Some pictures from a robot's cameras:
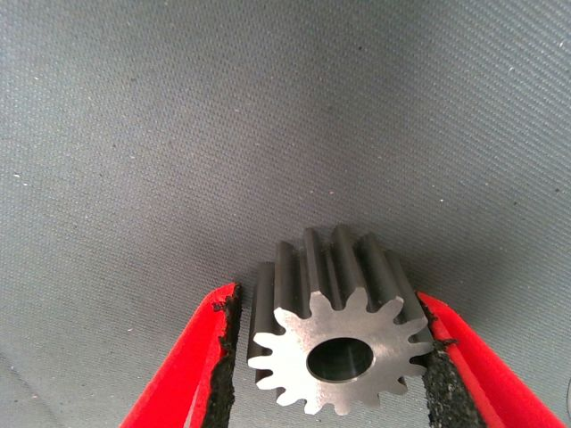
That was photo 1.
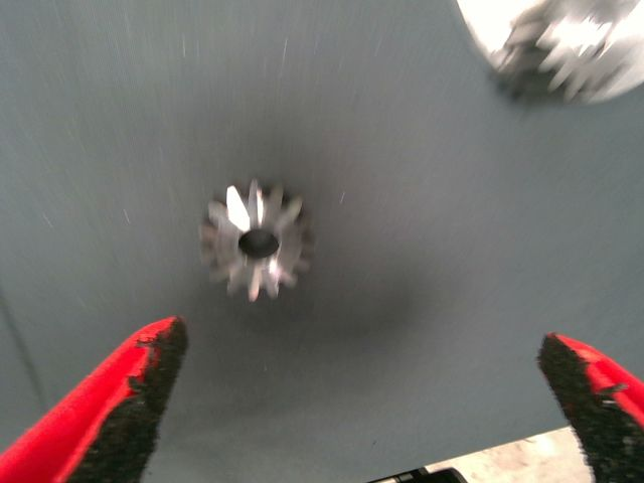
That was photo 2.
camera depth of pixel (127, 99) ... 14.1 centimetres
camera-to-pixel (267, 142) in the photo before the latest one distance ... 7.4 centimetres
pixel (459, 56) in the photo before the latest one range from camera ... 6.7 centimetres
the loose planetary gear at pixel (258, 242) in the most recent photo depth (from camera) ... 14.6 centimetres
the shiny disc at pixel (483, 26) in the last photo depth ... 15.7 centimetres
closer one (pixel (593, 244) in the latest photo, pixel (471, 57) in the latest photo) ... pixel (471, 57) in the latest photo
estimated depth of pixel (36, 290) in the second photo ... 15.4 centimetres
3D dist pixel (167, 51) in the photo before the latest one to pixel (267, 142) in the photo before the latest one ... 2.5 centimetres
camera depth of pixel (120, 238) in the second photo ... 15.5 centimetres
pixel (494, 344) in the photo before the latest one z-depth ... 11.0 centimetres
